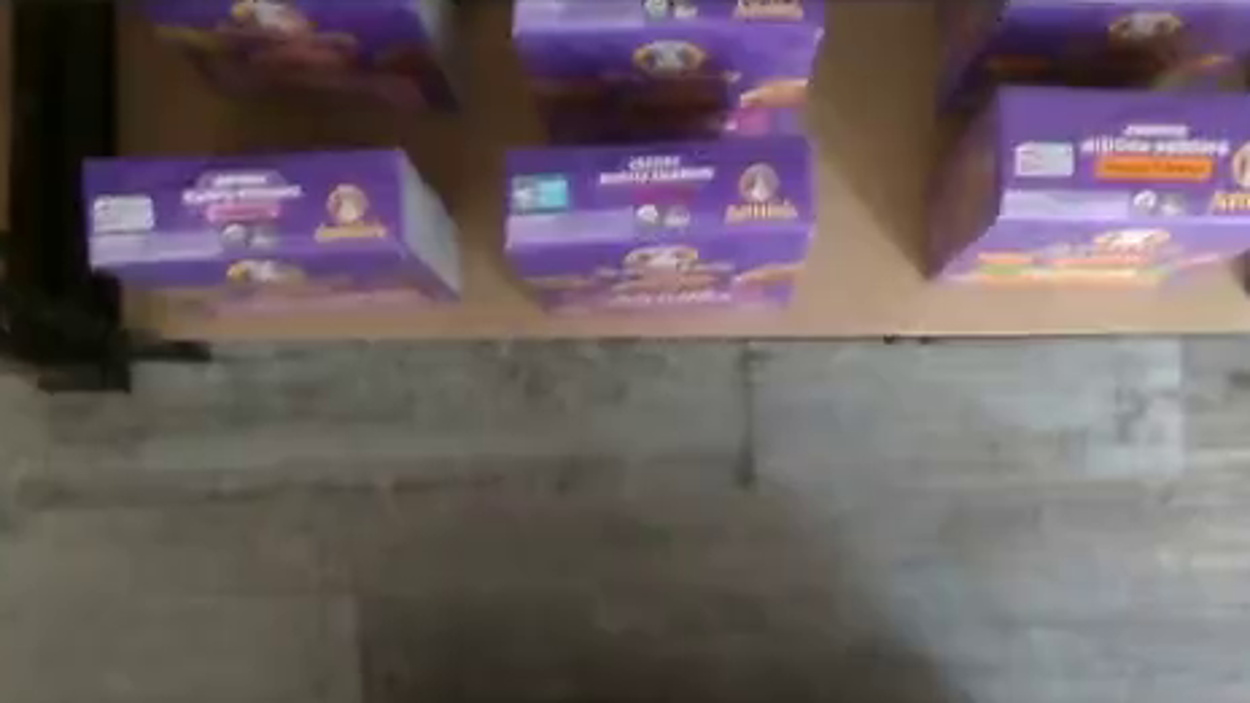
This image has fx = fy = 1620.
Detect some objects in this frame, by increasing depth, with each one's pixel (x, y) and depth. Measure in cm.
1. purple snack box: [340, 227], 72.3 cm
2. purple snack box: [712, 222], 72.7 cm

